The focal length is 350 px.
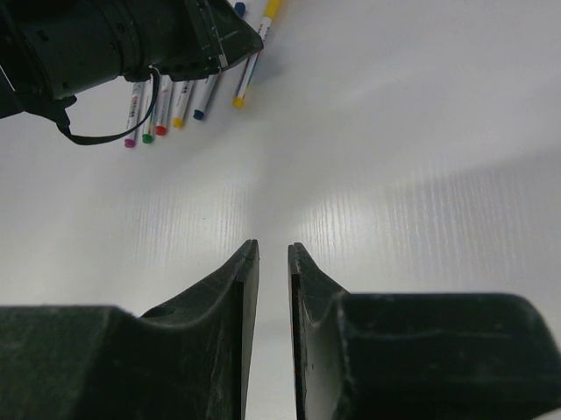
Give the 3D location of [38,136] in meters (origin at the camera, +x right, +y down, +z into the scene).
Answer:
(-0.376, -0.107, 0.515)

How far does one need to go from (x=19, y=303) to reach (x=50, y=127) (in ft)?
0.83

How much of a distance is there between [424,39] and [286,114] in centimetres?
12.9

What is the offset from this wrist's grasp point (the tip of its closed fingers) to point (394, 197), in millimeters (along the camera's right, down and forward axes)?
(80, -24, 99)

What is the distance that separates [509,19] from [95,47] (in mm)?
288

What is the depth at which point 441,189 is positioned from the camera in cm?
23.6

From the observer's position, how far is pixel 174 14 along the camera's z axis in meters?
0.25

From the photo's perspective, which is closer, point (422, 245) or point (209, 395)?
point (209, 395)

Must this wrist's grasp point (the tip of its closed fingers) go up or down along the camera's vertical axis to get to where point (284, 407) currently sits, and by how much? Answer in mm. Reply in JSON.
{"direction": "down", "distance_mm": 123}

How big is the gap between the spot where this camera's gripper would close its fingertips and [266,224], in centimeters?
14.1

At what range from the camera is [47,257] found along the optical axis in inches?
16.35

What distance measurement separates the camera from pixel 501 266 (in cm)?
20.8

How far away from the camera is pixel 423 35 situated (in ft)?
0.91

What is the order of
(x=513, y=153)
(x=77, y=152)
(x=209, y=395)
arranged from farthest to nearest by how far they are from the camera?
(x=77, y=152) → (x=513, y=153) → (x=209, y=395)

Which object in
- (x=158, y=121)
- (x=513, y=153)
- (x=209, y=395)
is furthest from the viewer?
(x=158, y=121)

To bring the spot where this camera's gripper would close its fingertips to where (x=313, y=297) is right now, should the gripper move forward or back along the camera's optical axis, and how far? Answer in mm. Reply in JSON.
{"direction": "back", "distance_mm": 66}

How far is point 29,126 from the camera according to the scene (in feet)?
1.76

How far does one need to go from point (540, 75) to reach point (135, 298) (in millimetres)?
377

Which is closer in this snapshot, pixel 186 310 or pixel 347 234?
pixel 186 310

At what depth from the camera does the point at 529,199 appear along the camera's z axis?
0.21 meters

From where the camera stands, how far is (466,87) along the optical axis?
0.816 ft

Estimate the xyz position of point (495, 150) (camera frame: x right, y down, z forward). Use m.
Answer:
(0.139, -0.038, 0.228)

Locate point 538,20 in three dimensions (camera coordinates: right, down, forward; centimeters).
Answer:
(17.7, -13.1, 24.0)

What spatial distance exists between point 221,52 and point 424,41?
0.533 ft

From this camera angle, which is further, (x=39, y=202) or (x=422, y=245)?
(x=39, y=202)

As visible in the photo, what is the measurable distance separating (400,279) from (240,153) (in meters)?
0.18

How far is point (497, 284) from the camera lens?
8.11 inches
